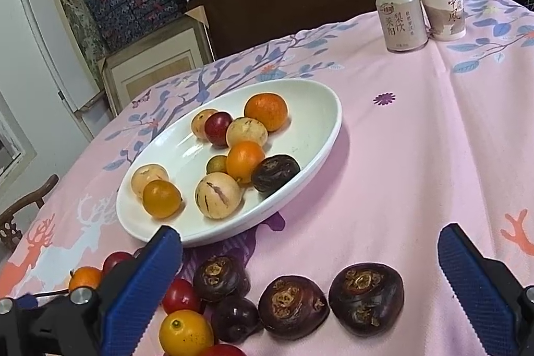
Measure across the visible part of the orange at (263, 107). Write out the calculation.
True size ≈ 4.5 cm
Endpoints: (250, 98), (285, 121)
Size in the image = √((285 - 250)² + (121 - 98)²) = 42 px
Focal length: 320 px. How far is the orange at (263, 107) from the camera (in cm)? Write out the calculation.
Depth = focal length × true size / size in the image = 320 × 4.5 / 42 = 34.3 cm
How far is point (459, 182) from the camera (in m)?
0.216
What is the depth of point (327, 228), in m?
0.233
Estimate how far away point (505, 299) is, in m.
0.065
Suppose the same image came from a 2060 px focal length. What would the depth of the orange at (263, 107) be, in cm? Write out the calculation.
Depth = focal length × true size / size in the image = 2060 × 4.5 / 42 = 220.7 cm
